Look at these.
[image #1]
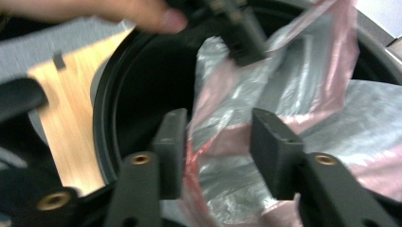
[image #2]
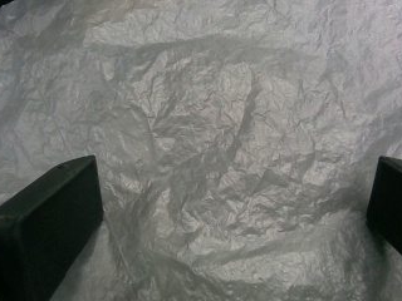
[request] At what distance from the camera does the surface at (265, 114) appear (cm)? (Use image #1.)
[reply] 10.1
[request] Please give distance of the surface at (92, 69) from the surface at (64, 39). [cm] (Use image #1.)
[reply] 119.8
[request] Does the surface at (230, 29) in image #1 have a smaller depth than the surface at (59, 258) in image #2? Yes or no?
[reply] no
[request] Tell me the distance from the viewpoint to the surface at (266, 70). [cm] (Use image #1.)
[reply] 18.5
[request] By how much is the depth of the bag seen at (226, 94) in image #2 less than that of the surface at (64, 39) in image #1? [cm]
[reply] 126.8
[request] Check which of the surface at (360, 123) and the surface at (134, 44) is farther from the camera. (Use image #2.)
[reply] surface at (134, 44)
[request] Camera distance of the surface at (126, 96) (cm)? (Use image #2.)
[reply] 12.1
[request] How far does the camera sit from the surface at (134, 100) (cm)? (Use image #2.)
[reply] 12.0
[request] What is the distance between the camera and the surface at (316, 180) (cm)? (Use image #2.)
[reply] 10.2
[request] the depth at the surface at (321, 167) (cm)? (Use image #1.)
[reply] 6.5
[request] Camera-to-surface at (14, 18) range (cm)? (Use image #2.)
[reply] 14.5
